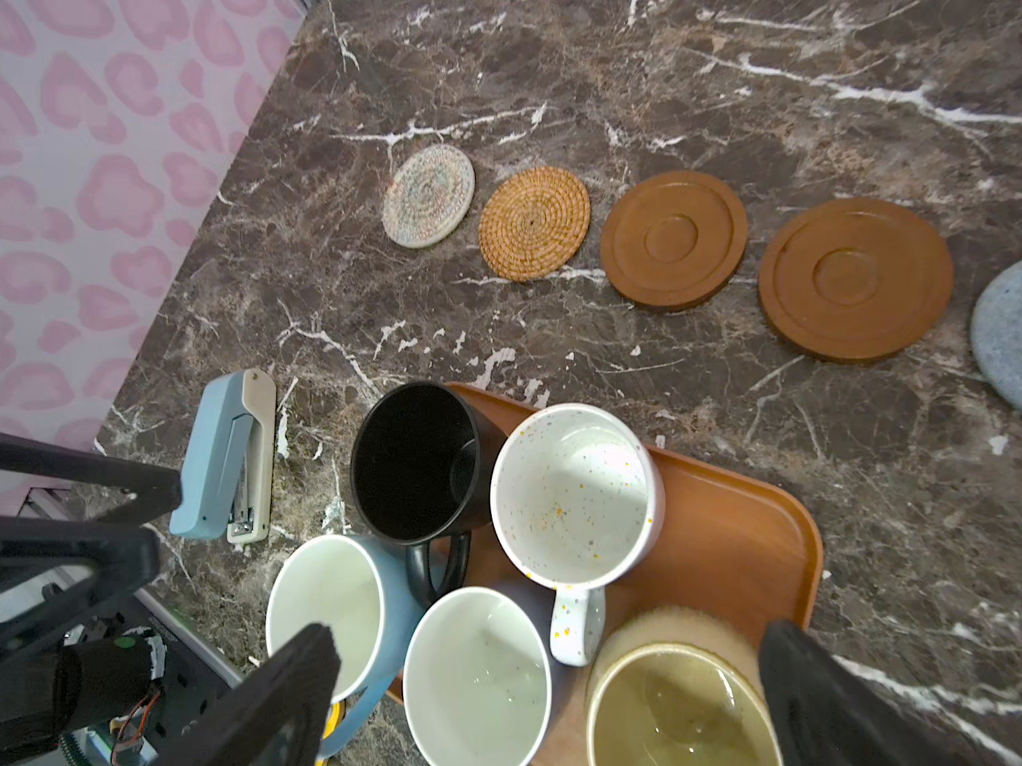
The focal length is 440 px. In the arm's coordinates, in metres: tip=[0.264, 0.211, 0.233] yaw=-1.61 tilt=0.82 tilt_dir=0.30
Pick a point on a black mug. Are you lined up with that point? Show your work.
Black mug: at (428, 445)
Going straight down, the gripper lands at: (653, 573)
Error right in the image ≈ -0.150 m
Error up in the image ≈ 0.082 m
Image right, in the arm's axes = (cos(yaw), sin(yaw)) = (cos(-1.61), sin(-1.61)) = (-0.039, -0.999)
Image up, in the arm's axes = (-sin(yaw), cos(yaw)) = (0.999, -0.039)
Move = error right * image right + error up * image up = -0.150 * (-0.039, -0.999) + 0.082 * (0.999, -0.039) = (0.088, 0.147) m
Goal = tip + move = (0.264, 0.211) + (0.088, 0.147) = (0.352, 0.358) m
Distance to move = sqrt(0.088^2 + 0.147^2) = 0.171 m
Lined up (within 0.02 m)? 0.171 >= 0.02, so no
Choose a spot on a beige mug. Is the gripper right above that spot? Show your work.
Beige mug: at (677, 710)
Going straight down, the gripper lands at: (653, 573)
Error right in the image ≈ 0.010 m
Error up in the image ≈ -0.071 m
Image right, in the arm's axes = (cos(yaw), sin(yaw)) = (cos(-1.61), sin(-1.61)) = (-0.039, -0.999)
Image up, in the arm's axes = (-sin(yaw), cos(yaw)) = (0.999, -0.039)
Move = error right * image right + error up * image up = 0.010 * (-0.039, -0.999) + (-0.071) * (0.999, -0.039) = (-0.071, -0.007) m
Goal = tip + move = (0.264, 0.211) + (-0.071, -0.007) = (0.193, 0.204) m
Distance to move = sqrt((-0.071)^2 + (-0.007)^2) = 0.071 m
Lined up (within 0.02 m)? 0.071 >= 0.02, so no
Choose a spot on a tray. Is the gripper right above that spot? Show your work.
Tray: at (735, 560)
Going straight down, the gripper lands at: (653, 573)
Error right in the image ≈ 0.051 m
Error up in the image ≈ 0.008 m
Image right, in the arm's axes = (cos(yaw), sin(yaw)) = (cos(-1.61), sin(-1.61)) = (-0.039, -0.999)
Image up, in the arm's axes = (-sin(yaw), cos(yaw)) = (0.999, -0.039)
Move = error right * image right + error up * image up = 0.051 * (-0.039, -0.999) + 0.008 * (0.999, -0.039) = (0.006, -0.051) m
Goal = tip + move = (0.264, 0.211) + (0.006, -0.051) = (0.270, 0.160) m
Distance to move = sqrt(0.006^2 + (-0.051)^2) = 0.051 m
Lined up (within 0.02 m)? 0.051 >= 0.02, so no
